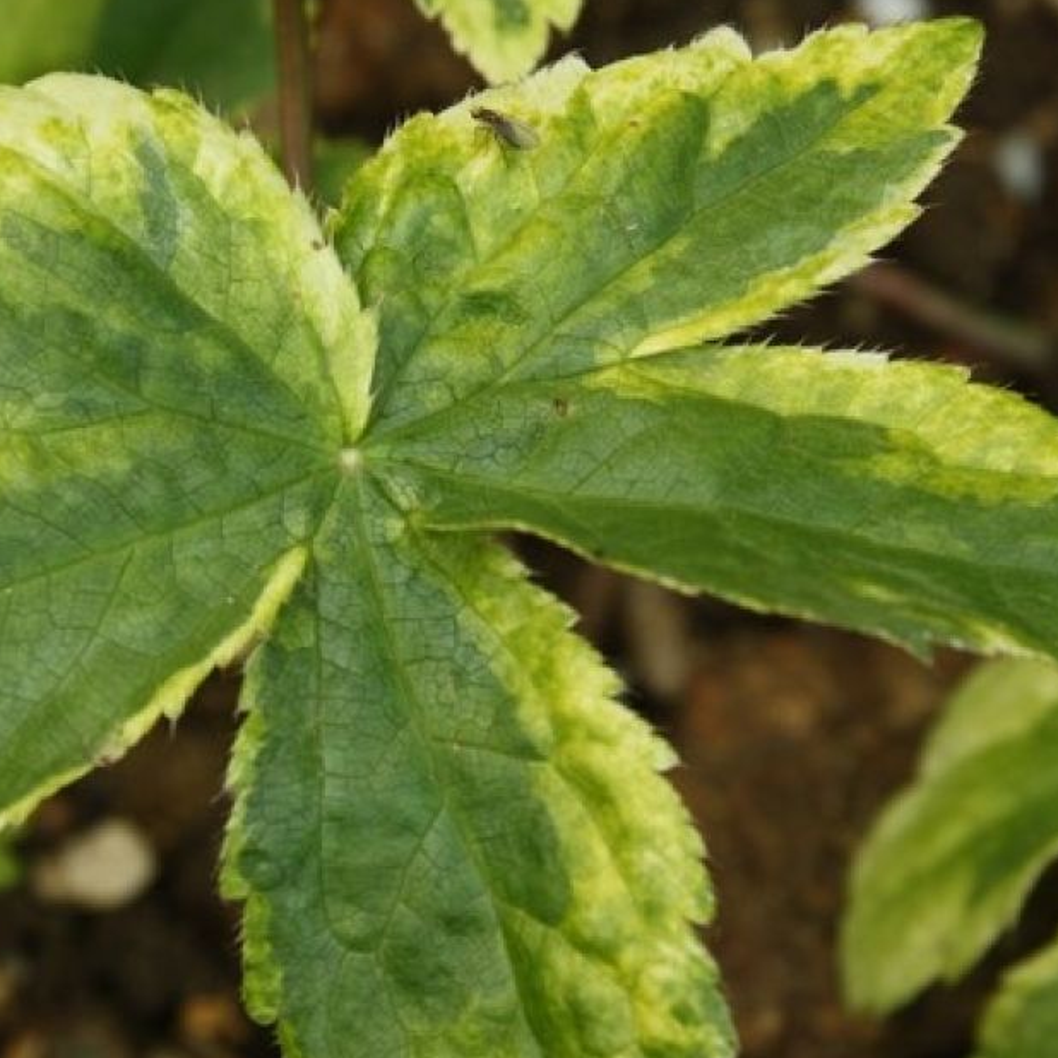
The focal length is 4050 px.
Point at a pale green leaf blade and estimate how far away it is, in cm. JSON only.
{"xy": [487, 915], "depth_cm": 26.0}
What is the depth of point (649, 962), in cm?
25.7
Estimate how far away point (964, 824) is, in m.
0.316
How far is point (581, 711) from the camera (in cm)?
26.1
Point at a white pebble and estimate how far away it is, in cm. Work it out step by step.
Position in the image: (100, 867)
Opposite edges: (35, 887), (153, 849)
Span in the image = sqrt((153 - 35)^2 + (887 - 849)^2) = 124 px
Physical span: about 1.0 cm
Depth = focal length * physical span / span in the image = 4050 * 1.0 / 124 = 32.7 cm
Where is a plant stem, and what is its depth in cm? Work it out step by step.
Position in the image: (954, 315)
Opposite edges: (856, 274), (1052, 360)
Span in the image = sqrt((1052 - 856)^2 + (360 - 274)^2) = 214 px
Physical span: about 1.9 cm
Depth = focal length * physical span / span in the image = 4050 * 1.9 / 214 = 36.0 cm
